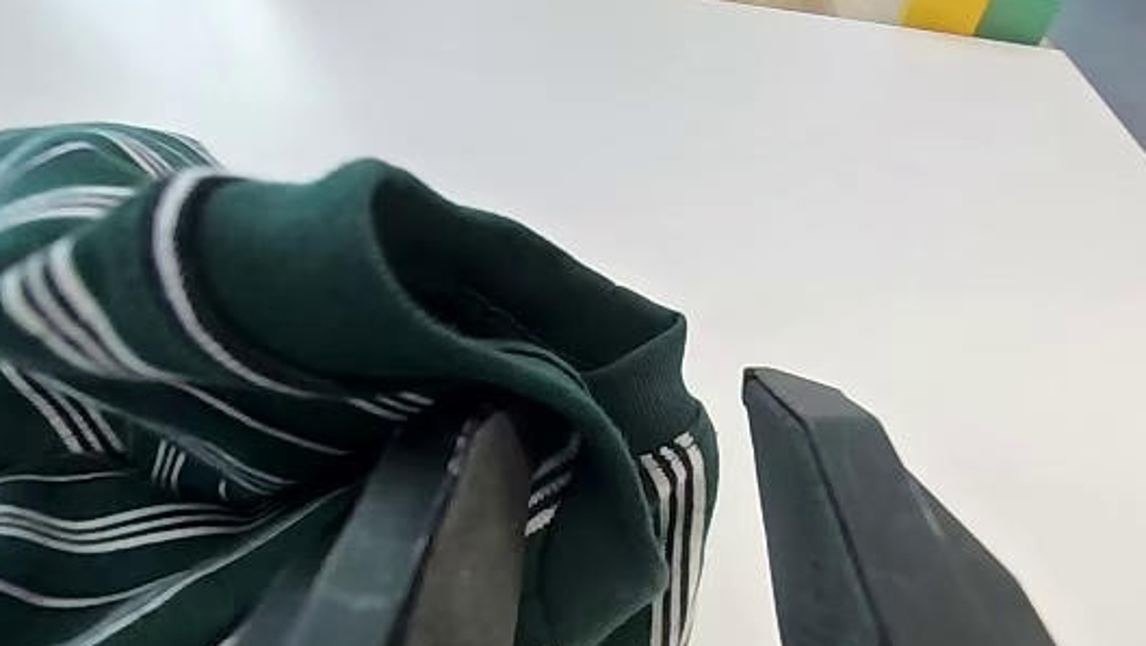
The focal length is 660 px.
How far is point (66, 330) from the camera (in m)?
0.07
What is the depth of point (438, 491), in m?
0.07
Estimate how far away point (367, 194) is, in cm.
7.1
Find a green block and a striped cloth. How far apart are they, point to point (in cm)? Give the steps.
Green block: at (1021, 9), depth ≈ 45.0 cm
Striped cloth: at (178, 354), depth ≈ 7.1 cm
Offset across the image ≈ 40.4 cm
Depth offset = 45.0 - 7.1 = 37.9 cm
Distance = √(offset across the image² + depth offset²) = √(40.4² + 37.9²) = 55.4 cm
